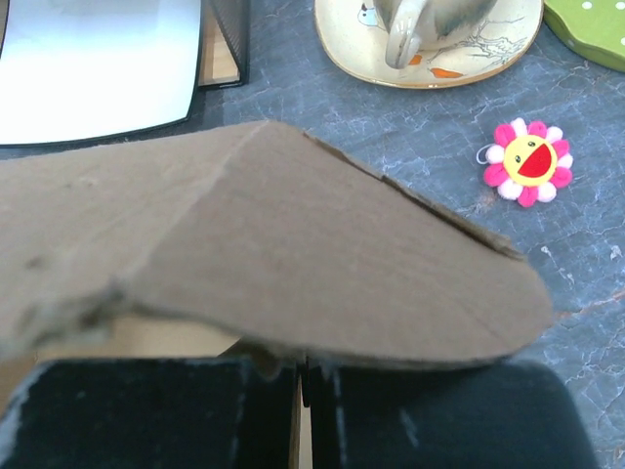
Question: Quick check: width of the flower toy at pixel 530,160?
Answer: Approximately 6.5 cm

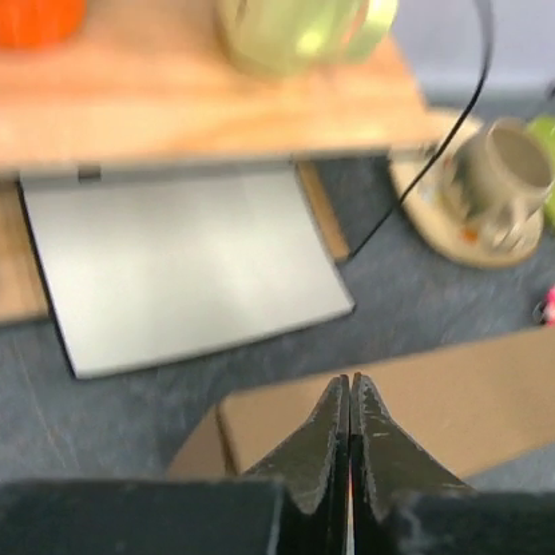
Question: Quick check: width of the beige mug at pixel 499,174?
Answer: Approximately 11.1 cm

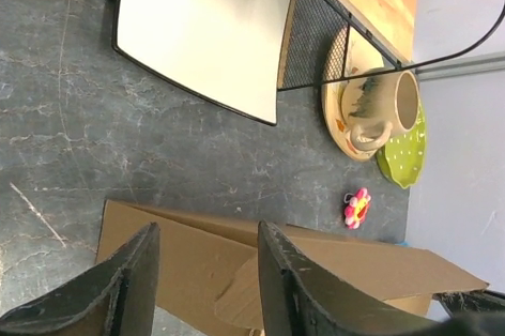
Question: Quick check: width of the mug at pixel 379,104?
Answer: Approximately 11.3 cm

